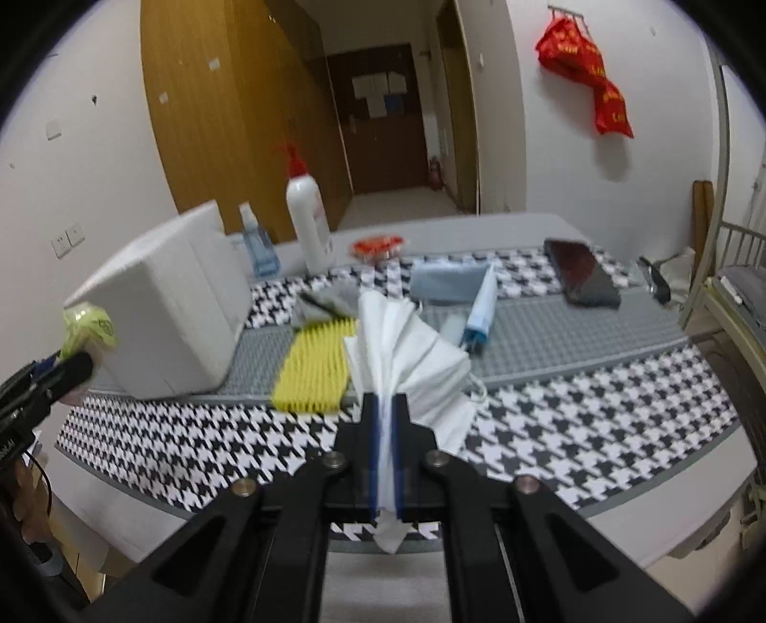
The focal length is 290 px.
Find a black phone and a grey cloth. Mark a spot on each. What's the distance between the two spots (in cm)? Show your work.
Black phone: pixel (586, 284), depth ≈ 29.3 cm
Grey cloth: pixel (336, 301), depth ≈ 30.6 cm
Difference across the image ≈ 29.8 cm
Depth difference = 30.6 - 29.3 = 1.3 cm
Total distance = sqrt(difference across the image^2 + depth difference^2) = sqrt(29.8^2 + 1.3^2) = 29.8 cm
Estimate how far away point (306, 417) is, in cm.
23.5
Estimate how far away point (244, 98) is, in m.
1.000
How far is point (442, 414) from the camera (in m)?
0.135
